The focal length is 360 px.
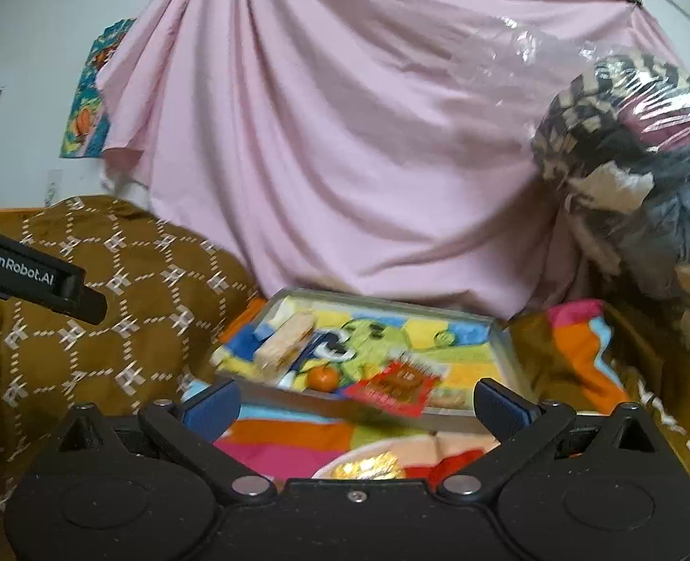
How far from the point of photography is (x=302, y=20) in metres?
0.54

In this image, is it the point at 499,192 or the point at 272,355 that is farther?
the point at 499,192

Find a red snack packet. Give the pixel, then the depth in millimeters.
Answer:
(394,387), 362 millimeters

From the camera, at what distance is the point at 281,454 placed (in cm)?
30.4

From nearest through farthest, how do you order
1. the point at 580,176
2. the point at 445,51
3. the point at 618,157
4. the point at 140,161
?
the point at 618,157 → the point at 580,176 → the point at 445,51 → the point at 140,161

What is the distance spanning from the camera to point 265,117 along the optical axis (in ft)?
1.92

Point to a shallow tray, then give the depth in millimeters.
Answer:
[505,348], 467 millimeters

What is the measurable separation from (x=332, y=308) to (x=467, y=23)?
580 mm

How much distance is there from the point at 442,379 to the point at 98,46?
1.05m

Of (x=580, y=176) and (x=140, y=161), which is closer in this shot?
(x=580, y=176)

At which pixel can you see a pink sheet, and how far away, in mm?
(353, 155), 586 mm

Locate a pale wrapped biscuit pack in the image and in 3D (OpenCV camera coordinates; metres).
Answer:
(288, 336), at (-0.065, 0.064, 0.408)

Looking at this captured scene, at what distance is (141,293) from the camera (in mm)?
397

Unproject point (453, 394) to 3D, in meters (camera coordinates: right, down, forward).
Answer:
(0.112, 0.118, 0.351)

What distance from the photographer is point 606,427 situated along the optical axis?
6.4 centimetres

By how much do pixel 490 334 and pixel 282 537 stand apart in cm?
54.8

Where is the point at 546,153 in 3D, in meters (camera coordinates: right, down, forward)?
(0.282, -0.182, 0.431)

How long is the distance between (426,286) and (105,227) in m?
0.50

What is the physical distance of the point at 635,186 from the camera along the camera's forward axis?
0.32 m

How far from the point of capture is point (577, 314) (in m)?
0.42

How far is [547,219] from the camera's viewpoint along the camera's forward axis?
1.984ft

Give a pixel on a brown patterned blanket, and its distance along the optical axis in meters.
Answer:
(99, 352), 0.319 meters

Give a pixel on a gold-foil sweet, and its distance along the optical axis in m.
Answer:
(370, 467), 0.298 m
